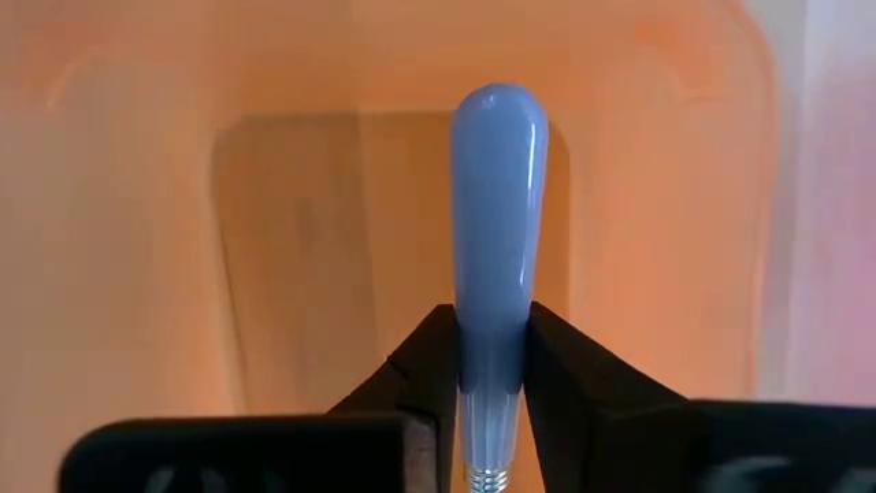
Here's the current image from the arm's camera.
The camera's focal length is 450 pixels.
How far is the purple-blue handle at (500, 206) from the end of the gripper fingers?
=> 39 millimetres
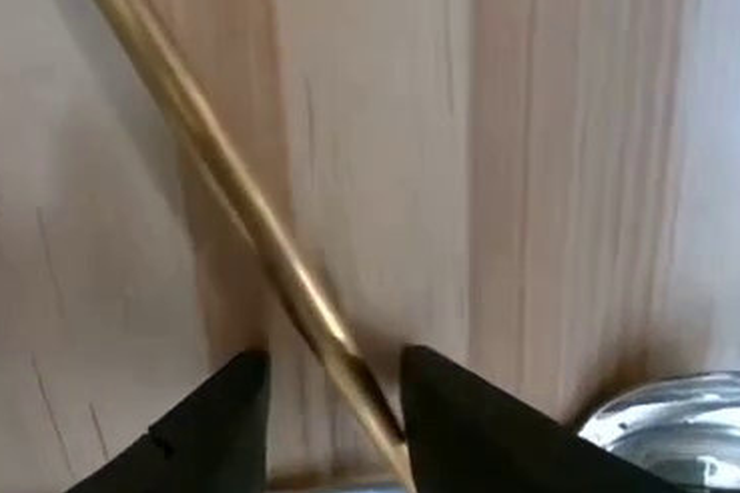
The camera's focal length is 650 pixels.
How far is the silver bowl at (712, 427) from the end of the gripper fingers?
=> 61 millimetres
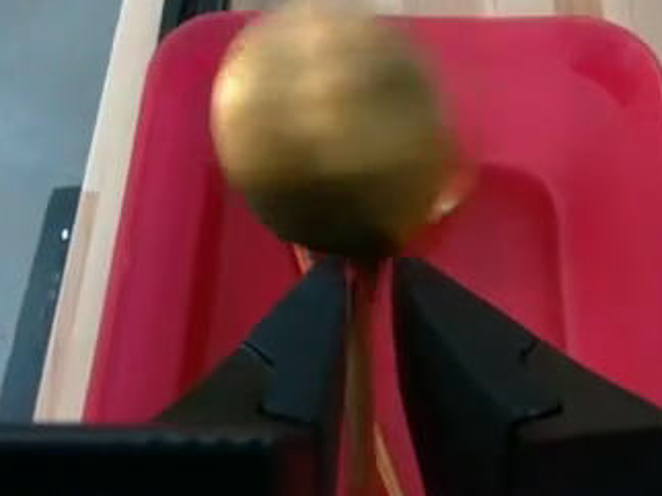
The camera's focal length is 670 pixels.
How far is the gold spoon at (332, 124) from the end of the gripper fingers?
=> 30 millimetres
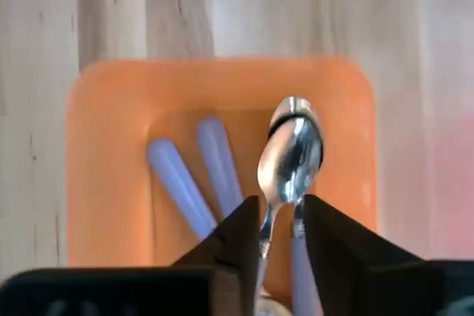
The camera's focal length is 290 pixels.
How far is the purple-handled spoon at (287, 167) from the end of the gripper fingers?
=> 29 millimetres
